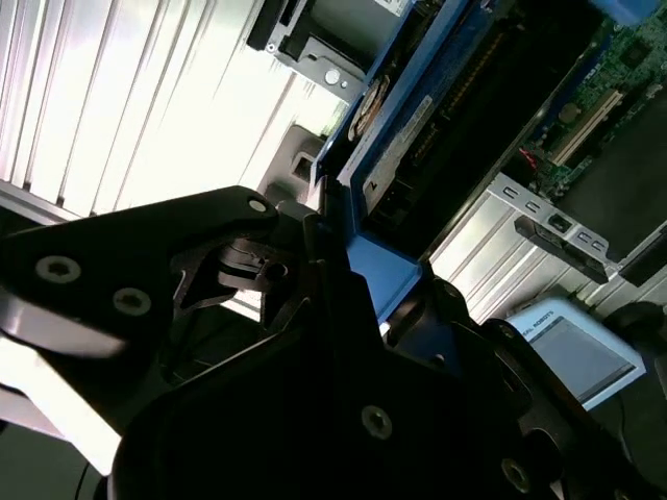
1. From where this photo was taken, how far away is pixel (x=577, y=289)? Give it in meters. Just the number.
0.554
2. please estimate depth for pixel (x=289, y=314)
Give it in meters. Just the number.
0.100
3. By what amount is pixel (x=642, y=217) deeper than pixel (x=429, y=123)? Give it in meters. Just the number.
0.218
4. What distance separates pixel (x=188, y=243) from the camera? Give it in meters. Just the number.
0.087
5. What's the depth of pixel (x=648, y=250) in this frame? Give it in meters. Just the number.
0.327
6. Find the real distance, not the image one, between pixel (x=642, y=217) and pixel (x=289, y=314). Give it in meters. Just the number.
0.366
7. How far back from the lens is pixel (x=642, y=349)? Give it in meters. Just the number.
0.546
